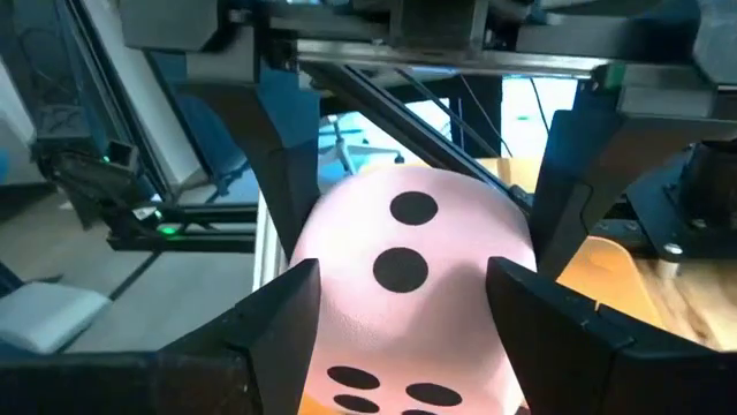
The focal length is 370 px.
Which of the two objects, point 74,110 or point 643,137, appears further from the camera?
point 74,110

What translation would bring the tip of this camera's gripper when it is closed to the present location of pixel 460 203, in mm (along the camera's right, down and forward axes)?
(16, -19, 7)

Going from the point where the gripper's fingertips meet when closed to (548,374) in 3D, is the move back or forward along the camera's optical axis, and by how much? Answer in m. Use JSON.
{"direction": "back", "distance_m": 0.034}

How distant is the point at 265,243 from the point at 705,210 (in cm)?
33.9

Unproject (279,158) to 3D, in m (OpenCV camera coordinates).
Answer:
(-0.029, -0.014, 0.112)

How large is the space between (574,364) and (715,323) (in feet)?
0.73

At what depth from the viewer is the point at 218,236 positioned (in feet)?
1.19

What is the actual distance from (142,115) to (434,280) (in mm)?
2720

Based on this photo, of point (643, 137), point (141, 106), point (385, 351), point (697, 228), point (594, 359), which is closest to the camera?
point (594, 359)

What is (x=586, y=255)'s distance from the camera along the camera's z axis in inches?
9.57

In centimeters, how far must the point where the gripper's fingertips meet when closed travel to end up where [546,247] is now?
4.1

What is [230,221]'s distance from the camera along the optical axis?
375 mm

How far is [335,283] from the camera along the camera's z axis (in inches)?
4.28

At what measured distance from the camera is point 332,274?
0.11 m

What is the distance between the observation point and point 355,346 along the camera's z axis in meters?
0.11

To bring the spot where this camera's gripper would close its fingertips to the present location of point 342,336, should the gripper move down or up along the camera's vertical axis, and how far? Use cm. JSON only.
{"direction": "down", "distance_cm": 1.9}

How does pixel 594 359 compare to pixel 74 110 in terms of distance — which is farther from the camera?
pixel 74 110

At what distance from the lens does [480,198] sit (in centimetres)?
11.8

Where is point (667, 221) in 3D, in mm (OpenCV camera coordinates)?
(214, 12, 270)

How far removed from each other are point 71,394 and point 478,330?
0.306 ft

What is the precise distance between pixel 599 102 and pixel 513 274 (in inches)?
1.84

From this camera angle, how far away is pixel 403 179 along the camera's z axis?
122mm

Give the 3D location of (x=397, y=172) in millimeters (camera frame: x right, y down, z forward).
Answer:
(7, -11, 123)

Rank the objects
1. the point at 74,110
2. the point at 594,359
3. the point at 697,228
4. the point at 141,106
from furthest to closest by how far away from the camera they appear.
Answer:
the point at 141,106 → the point at 74,110 → the point at 697,228 → the point at 594,359

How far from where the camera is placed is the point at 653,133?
0.08 metres

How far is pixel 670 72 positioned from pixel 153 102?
277.2 cm

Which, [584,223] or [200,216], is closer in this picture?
[584,223]
